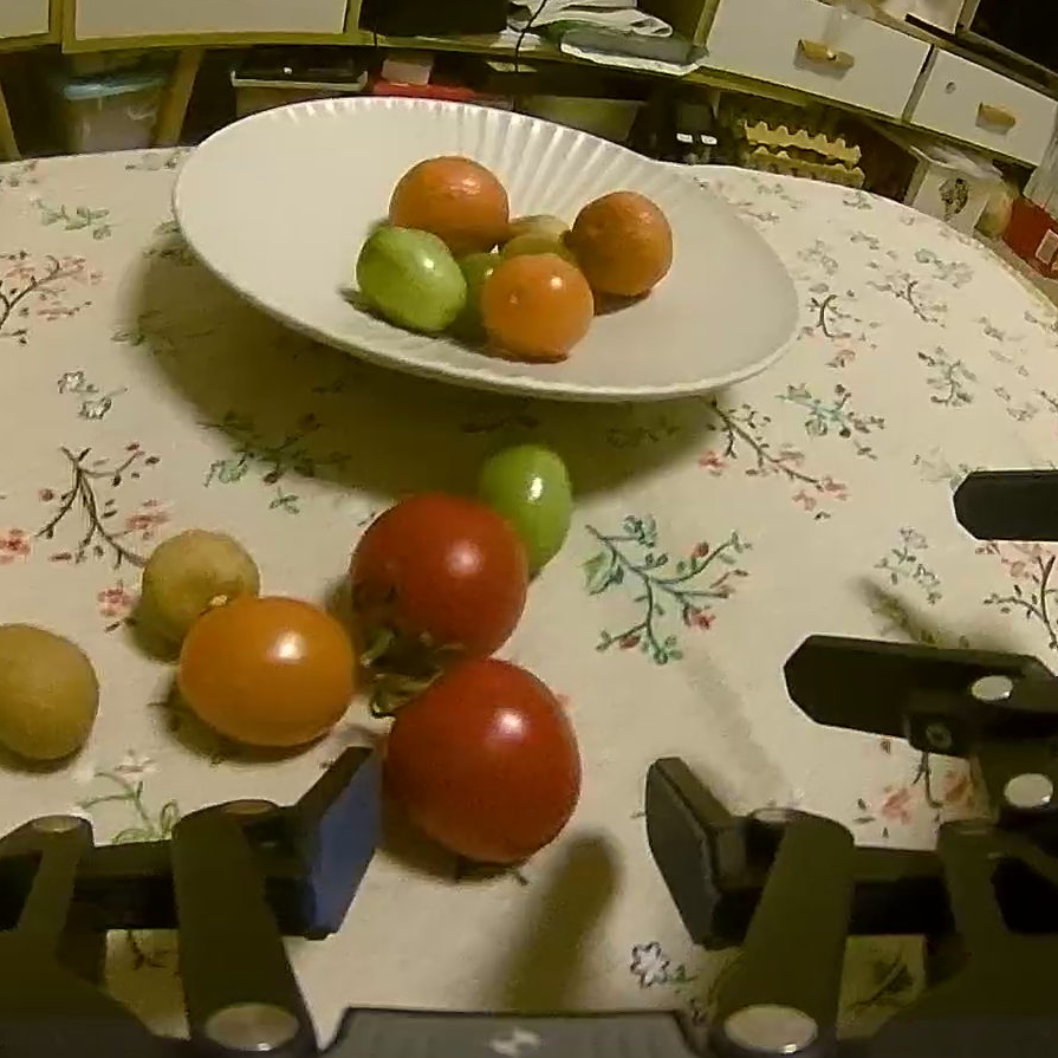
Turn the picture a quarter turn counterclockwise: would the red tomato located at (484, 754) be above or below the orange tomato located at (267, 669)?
above
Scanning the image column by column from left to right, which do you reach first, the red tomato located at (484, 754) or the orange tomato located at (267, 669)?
the orange tomato
